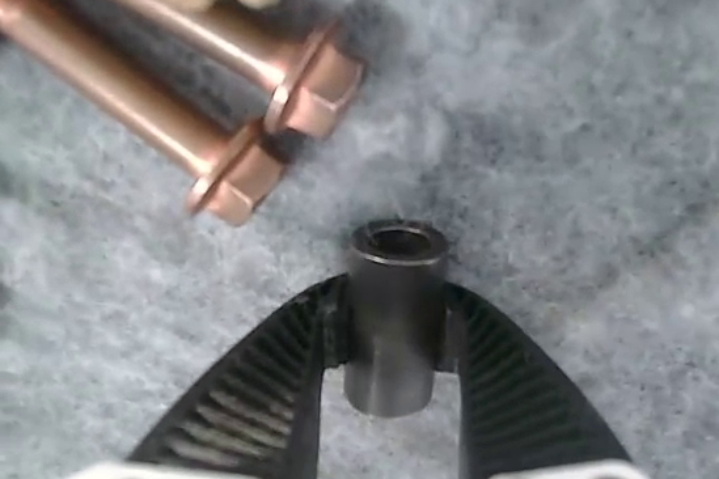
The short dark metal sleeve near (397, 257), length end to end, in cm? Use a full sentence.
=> The object referred to as the short dark metal sleeve near (397, 257) is roughly 3.8 centimeters long.
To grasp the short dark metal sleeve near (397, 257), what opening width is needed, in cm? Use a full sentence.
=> The physical width of the short dark metal sleeve near (397, 257) comes out to 1.8 centimeters.
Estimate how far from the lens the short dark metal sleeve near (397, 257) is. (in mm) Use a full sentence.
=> Seen from the camera, the short dark metal sleeve near (397, 257) lies at a depth of 103 millimeters.
